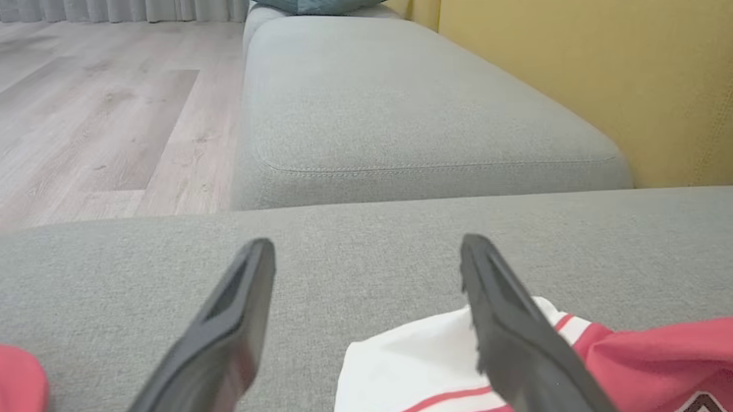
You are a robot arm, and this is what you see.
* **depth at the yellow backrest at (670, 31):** 66.4 cm
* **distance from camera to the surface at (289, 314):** 29.8 cm
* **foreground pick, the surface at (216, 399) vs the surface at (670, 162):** the surface at (216, 399)
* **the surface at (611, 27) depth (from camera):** 77.8 cm
